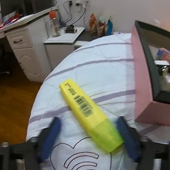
[request] Q: distance between the white striped quilt at column 103, row 67 and the desk at column 22, row 30 in inches? No need to be exact.
[reply] 32 inches
[request] Could you tell me the width of the yellow highlighter at column 88, row 113 in inches? No need to be exact.
[reply] 1 inch
[request] distance the yellow highlighter at column 88, row 113 and the box at column 143, row 74
I need it in inches. No need to be exact.
[reply] 3 inches
[request] Who is nearer to the camera, the white striped quilt at column 103, row 67 or the yellow highlighter at column 88, row 113?
[reply] the yellow highlighter
[request] nearer the camera? the box at column 143, row 74 or the desk at column 22, row 30
[reply] the box
